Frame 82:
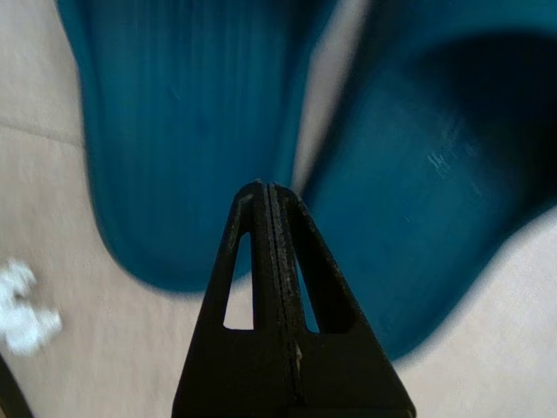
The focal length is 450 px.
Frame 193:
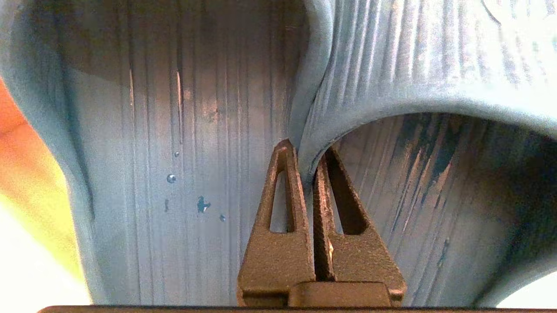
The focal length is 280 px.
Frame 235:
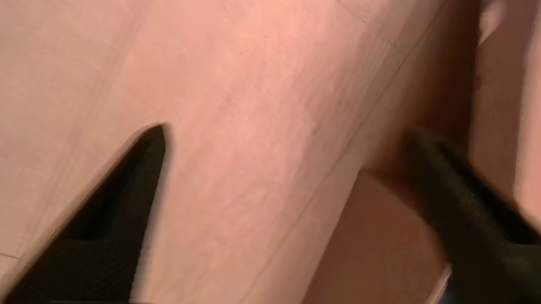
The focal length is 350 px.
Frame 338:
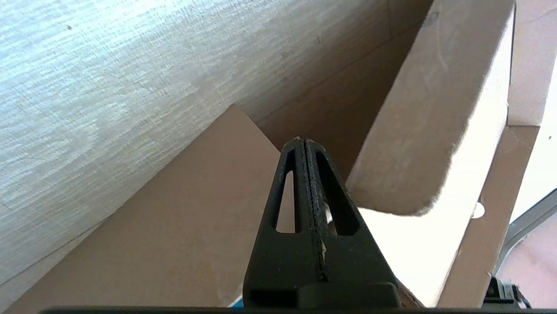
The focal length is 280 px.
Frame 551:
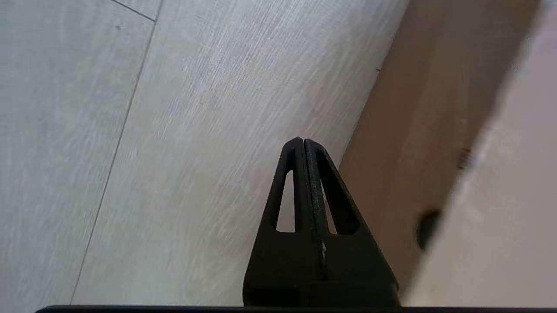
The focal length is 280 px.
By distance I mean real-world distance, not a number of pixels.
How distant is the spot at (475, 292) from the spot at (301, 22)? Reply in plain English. Taking depth into account, the spot at (301, 22) and the spot at (475, 292) are 28.8 centimeters apart.
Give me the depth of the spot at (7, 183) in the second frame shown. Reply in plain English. Along the camera's viewing axis, the spot at (7, 183) in the second frame shown is 30.1 centimeters out.
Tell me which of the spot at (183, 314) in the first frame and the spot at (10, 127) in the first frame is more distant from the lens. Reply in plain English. Checking the spot at (183, 314) in the first frame against the spot at (10, 127) in the first frame, the farther from the camera turns out to be the spot at (183, 314) in the first frame.
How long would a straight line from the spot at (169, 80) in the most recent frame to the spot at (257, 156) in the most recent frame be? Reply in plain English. As the crow flies, the spot at (169, 80) in the most recent frame to the spot at (257, 156) in the most recent frame is 12.6 centimeters.
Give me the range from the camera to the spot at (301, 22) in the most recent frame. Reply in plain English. The range from the camera to the spot at (301, 22) in the most recent frame is 28.0 centimeters.
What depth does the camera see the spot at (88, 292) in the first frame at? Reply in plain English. Seen from the camera, the spot at (88, 292) in the first frame lies at a depth of 27.8 centimeters.
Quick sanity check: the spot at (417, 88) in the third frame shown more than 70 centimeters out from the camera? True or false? false
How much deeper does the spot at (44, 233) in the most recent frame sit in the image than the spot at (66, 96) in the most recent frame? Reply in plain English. From the viewpoint, the spot at (44, 233) in the most recent frame is farther than the spot at (66, 96) in the most recent frame by approximately 6.1 centimeters.
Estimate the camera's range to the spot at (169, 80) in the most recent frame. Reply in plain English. The spot at (169, 80) in the most recent frame lies at roughly 29.1 centimeters from the camera.
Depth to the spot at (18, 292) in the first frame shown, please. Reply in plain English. From the lens, the spot at (18, 292) in the first frame shown is about 27.3 centimeters away.
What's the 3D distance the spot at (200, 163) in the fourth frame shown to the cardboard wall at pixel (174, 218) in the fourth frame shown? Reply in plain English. The real-world distance between the spot at (200, 163) in the fourth frame shown and the cardboard wall at pixel (174, 218) in the fourth frame shown is approximately 4.6 centimeters.
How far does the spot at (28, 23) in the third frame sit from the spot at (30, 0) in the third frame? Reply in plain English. From the spot at (30, 0) in the third frame to the spot at (28, 23) in the third frame it is 1.7 centimeters.
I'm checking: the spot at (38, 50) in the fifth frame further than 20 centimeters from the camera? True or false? true
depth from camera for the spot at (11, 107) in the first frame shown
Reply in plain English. The distance from the camera to the spot at (11, 107) in the first frame shown is 24.4 centimeters.
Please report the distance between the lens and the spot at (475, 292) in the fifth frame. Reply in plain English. Relative to the camera, the spot at (475, 292) in the fifth frame sits at a depth of 23.1 centimeters.
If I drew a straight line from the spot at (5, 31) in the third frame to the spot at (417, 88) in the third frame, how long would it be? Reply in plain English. Taking depth into account, the spot at (5, 31) in the third frame and the spot at (417, 88) in the third frame are 35.6 centimeters apart.
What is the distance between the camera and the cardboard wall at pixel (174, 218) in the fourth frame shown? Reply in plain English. The distance from the camera to the cardboard wall at pixel (174, 218) in the fourth frame shown comes out to 21.0 centimeters.
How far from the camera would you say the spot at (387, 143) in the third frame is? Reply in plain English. The camera depth at the spot at (387, 143) in the third frame is 36.9 centimeters.
